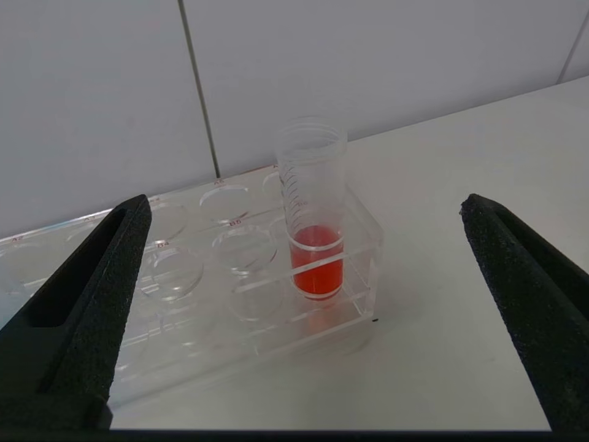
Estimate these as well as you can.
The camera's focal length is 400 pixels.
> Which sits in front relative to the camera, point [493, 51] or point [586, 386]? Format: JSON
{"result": "point [586, 386]"}
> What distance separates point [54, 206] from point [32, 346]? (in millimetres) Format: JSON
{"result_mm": 289}
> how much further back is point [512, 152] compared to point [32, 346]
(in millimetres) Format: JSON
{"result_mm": 303}
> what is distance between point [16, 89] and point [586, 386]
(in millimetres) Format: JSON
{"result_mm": 316}
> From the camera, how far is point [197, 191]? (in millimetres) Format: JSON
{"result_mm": 340}
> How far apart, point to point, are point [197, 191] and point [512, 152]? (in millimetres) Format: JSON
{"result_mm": 288}
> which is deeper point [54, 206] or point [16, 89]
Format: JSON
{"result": "point [54, 206]"}
